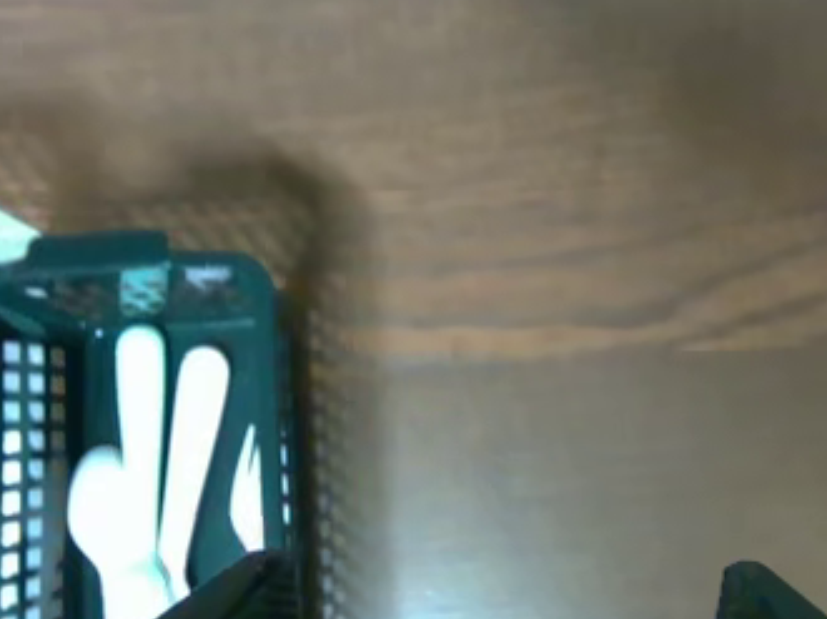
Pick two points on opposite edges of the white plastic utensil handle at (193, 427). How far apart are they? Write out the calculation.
Actual size ≈ 10.2 cm
Edge pixels: (166, 572), (209, 346)
Size in pixels = √((209 - 166)² + (572 - 346)²) = 230 px
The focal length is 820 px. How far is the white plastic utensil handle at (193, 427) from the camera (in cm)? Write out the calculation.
Distance = focal length × actual size / size in pixels = 820 × 10.2 / 230 = 36.4 cm
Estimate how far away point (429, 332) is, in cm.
38.8
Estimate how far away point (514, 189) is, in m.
0.396
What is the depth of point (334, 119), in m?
0.402
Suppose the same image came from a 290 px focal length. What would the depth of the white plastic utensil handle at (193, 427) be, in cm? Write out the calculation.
Distance = focal length × actual size / size in pixels = 290 × 10.2 / 230 = 12.9 cm
